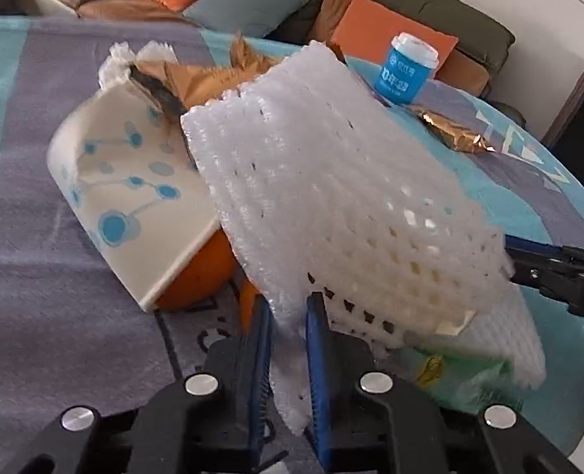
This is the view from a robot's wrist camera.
Q1. What distance is there between the surface at (448,75) and the surface at (160,260)? Measure in millimeters. Roughly is fine. Format: JSON
A1. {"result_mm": 1352}

Q2. Say the depth of the surface at (356,467). Measure in millimeters. Roughly is fine. Format: JSON
A2. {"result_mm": 67}

Q3. Please tell me the depth of the surface at (448,75) as seen from the camera. Measure in millimeters. Roughly is fine. Format: JSON
A3. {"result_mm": 1226}

Q4. is the camera less than 50 millimetres away from the surface at (288,373)
Format: JSON
A4. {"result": false}

